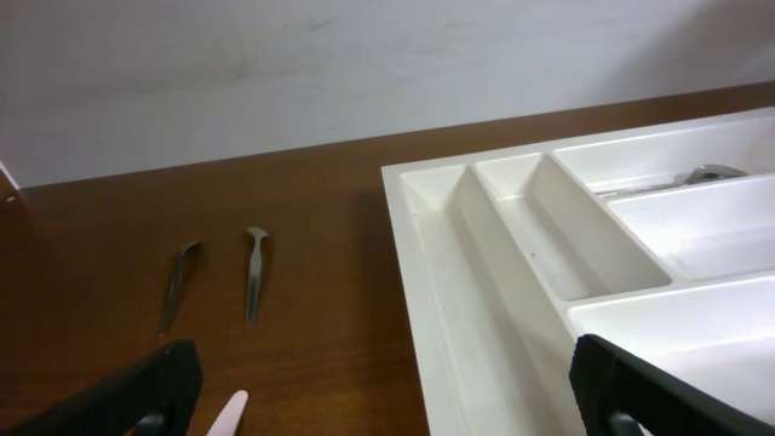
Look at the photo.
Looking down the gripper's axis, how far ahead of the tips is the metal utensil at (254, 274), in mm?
approx. 240 mm
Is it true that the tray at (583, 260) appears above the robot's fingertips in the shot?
yes
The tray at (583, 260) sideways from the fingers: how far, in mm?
173 mm right
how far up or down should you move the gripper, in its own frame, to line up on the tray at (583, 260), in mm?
115 mm down
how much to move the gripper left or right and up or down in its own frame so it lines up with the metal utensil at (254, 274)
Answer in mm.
127 mm left / 138 mm down
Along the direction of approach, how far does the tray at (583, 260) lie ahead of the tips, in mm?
approx. 227 mm
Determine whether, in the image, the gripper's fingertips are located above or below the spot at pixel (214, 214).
below
